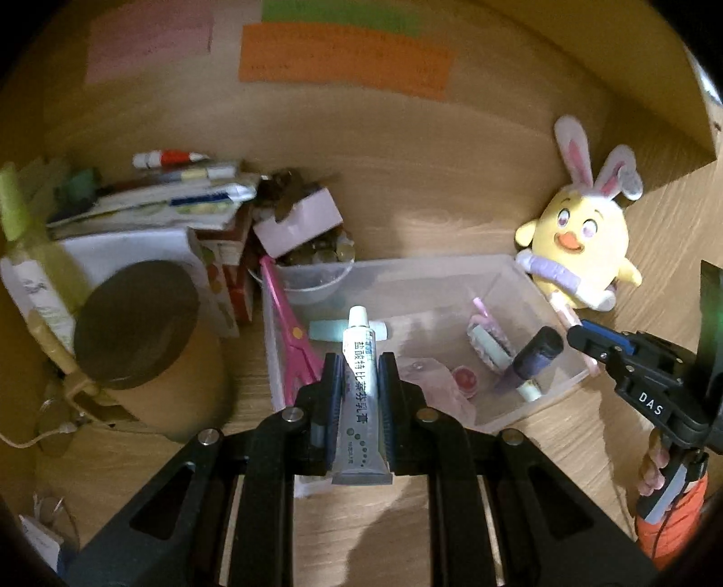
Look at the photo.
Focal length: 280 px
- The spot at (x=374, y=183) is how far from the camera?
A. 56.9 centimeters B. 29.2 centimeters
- B
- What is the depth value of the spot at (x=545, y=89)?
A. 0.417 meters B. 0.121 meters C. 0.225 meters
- C
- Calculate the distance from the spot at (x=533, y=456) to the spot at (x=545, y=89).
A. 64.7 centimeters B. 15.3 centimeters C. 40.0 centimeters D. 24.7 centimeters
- C
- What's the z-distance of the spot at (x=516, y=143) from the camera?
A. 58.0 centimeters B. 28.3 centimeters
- B
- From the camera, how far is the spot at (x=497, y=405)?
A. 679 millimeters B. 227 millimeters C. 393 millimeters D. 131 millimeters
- B
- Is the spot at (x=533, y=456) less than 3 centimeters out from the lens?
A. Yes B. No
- B
